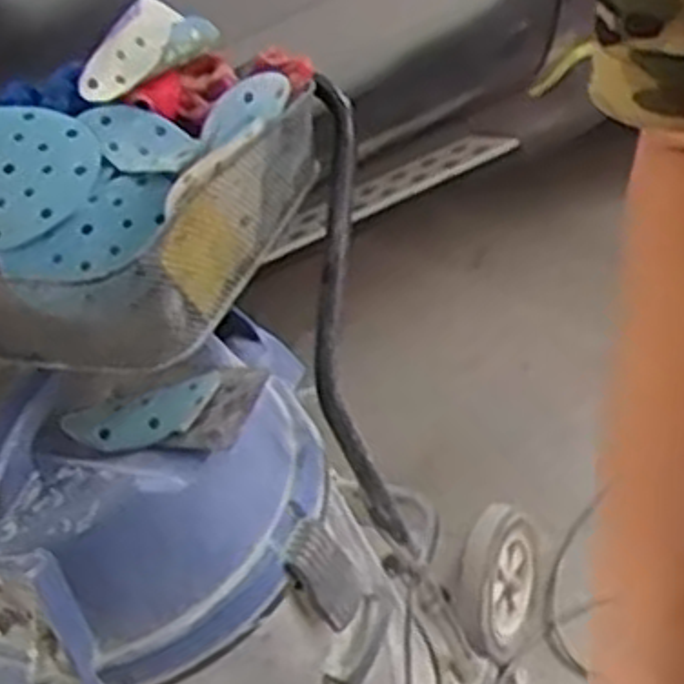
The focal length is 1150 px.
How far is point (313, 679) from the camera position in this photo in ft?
3.58

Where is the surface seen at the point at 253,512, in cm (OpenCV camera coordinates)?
(-7.8, 15.0, 101.6)

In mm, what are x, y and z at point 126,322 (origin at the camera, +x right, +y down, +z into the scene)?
(-166, -15, 887)

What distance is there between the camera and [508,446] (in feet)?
5.62

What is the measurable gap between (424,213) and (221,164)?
33.98 inches

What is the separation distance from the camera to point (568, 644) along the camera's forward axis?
1.41 metres

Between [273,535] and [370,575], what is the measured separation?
18.9 cm

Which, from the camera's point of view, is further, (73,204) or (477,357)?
(477,357)

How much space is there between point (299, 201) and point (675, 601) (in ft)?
2.59

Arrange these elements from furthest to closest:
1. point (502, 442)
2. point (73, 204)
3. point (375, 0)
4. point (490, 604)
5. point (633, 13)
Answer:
point (502, 442), point (375, 0), point (490, 604), point (73, 204), point (633, 13)

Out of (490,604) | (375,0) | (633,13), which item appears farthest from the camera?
(375,0)

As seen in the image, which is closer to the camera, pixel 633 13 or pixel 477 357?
pixel 633 13

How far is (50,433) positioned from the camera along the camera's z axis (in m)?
1.02

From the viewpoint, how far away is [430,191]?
5.712ft

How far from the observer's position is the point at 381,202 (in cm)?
171.4

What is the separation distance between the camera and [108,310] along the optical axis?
870 millimetres

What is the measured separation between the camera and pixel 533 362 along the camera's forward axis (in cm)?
177.8

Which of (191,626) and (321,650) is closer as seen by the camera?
(191,626)

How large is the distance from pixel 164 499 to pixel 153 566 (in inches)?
2.64

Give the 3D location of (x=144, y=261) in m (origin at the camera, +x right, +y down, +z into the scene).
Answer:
(-0.145, -0.059, 0.846)

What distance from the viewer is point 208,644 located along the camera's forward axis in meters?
0.97

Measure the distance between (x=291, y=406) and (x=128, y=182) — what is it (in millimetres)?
256

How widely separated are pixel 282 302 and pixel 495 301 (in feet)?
1.21
